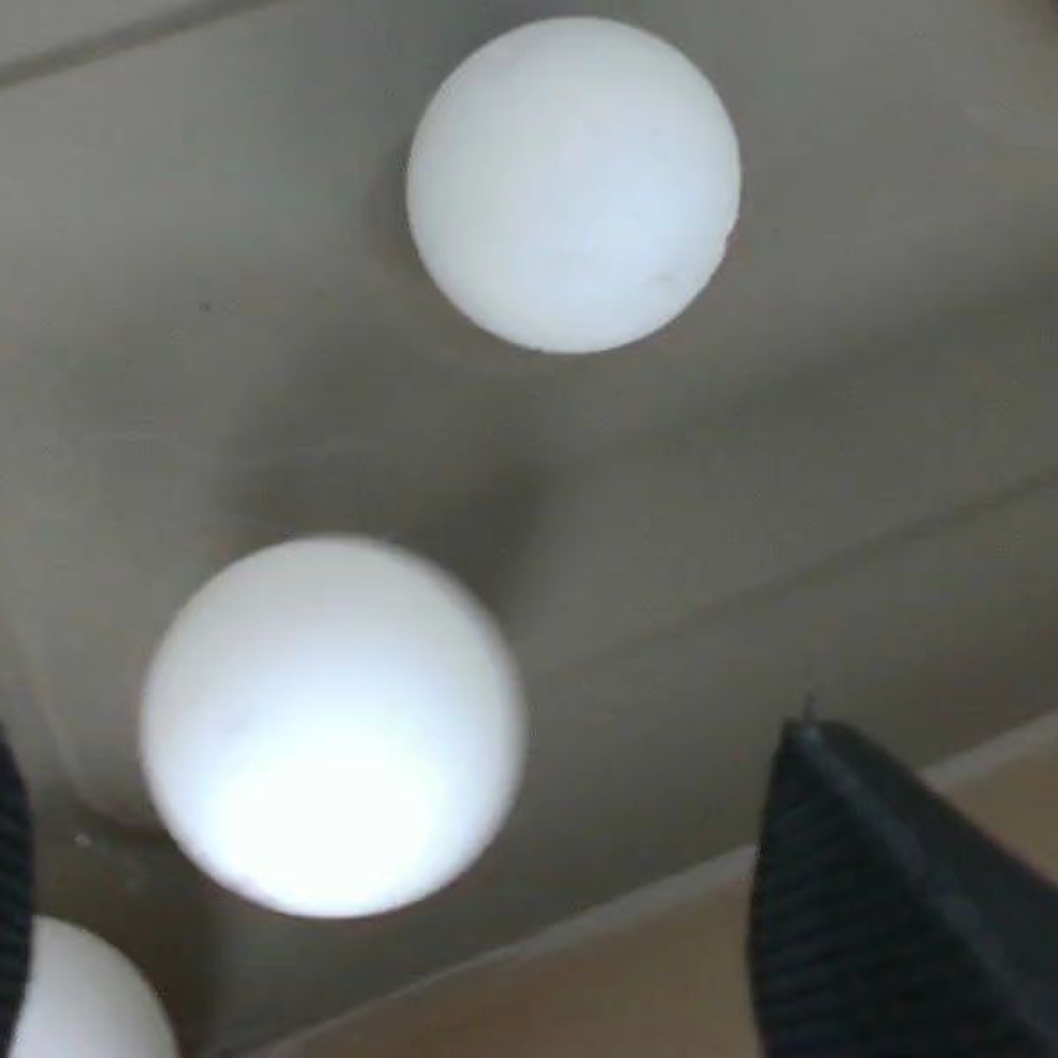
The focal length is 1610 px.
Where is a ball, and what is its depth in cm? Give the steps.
Position in the image: (572, 149)
Edge pixels: (573, 18), (573, 352)
Apparent size = 352 - 18 = 334 px
Actual size ≈ 3.9 cm
Depth = focal length × actual size / apparent size = 1610 × 3.9 / 334 = 18.8 cm
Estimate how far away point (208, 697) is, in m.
0.177
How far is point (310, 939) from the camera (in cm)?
20.9
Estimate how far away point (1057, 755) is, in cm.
22.2
